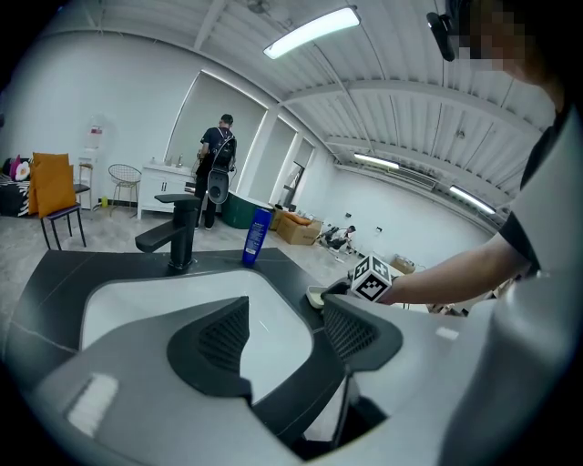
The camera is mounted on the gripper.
Need the closer of the spot at [353, 237] and the dish located at [316, 298] to the camera.
the dish located at [316, 298]
Need the closer of the spot at [246, 202] and the spot at [322, 321] to the camera.
the spot at [322, 321]
how far the spot at [322, 321] from the spot at [246, 202]
Roughly is fine.
2.4 m
Find the real distance, not the image one, between the dish located at [316, 298] and the spot at [353, 237]. Roughly is fine.
4.7 m
